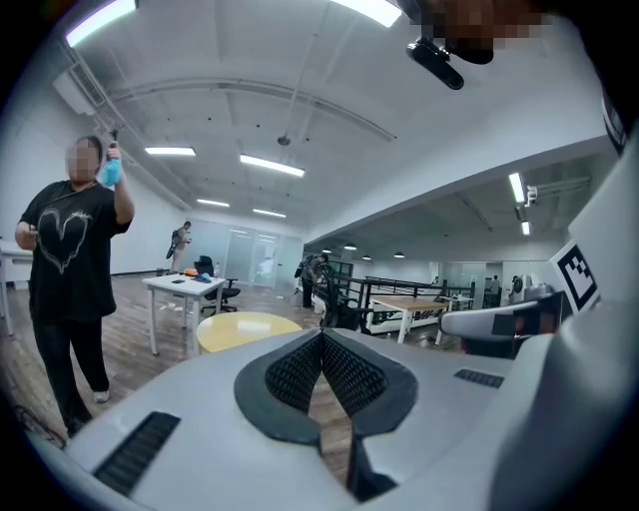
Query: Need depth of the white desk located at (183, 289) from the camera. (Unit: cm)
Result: The white desk located at (183, 289) is at a depth of 101.5 centimeters.
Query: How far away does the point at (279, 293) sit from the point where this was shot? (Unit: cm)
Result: In this image, the depth of the point at (279, 293) is roughly 518.8 centimeters.
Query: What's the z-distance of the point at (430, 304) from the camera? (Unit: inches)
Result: In this image, the depth of the point at (430, 304) is roughly 78.0 inches.
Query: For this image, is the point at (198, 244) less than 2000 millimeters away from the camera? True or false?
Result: false
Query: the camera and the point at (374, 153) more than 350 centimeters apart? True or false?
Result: false
